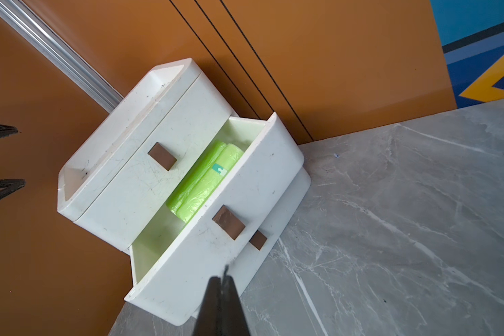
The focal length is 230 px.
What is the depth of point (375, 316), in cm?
22.3
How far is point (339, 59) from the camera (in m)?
0.329
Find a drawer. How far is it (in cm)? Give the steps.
Location: (178, 254)
Endpoints: (139, 306), (282, 124)
Size in the image = √((282 - 139)² + (306 - 124)²) = 231 px
Physical size ≈ 26.7 cm
Depth = focal length × physical size / size in the image = 230 × 26.7 / 231 = 26.6 cm
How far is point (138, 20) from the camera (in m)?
0.424
